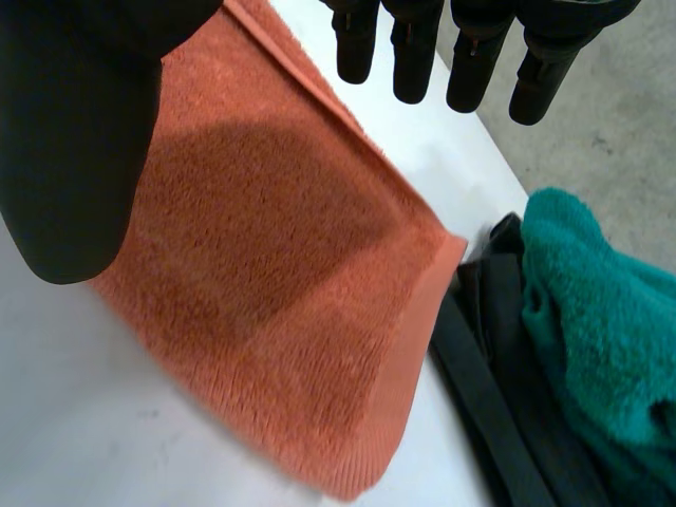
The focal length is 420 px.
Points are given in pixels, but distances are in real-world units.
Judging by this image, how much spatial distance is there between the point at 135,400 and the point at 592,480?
214 millimetres

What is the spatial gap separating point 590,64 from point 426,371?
48.1cm

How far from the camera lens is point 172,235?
0.521 ft

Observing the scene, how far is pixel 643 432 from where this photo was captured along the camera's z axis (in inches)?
6.26

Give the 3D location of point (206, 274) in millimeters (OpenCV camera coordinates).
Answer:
(-49, 9, 160)

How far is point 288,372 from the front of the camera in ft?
0.53

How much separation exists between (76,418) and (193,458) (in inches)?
1.44

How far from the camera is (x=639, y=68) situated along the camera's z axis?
483mm

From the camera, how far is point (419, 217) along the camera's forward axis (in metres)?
0.26

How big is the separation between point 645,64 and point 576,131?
3.79 inches

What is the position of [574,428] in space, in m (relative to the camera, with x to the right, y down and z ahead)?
(0.121, 0.090, 0.208)

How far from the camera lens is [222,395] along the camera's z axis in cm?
14.3

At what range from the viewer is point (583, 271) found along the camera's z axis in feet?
0.67

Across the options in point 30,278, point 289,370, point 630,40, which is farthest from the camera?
point 630,40

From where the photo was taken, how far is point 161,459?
4.83 inches

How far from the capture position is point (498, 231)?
0.34m

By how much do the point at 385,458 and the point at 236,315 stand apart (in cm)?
8.5

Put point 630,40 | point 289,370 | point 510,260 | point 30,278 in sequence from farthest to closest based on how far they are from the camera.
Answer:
1. point 630,40
2. point 510,260
3. point 289,370
4. point 30,278

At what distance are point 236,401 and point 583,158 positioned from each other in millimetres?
564

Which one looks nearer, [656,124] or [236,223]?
[236,223]

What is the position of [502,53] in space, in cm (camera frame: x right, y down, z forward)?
(22.3, -26.2, 54.9)

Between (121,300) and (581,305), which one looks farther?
(581,305)

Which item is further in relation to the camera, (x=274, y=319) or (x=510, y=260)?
(x=510, y=260)
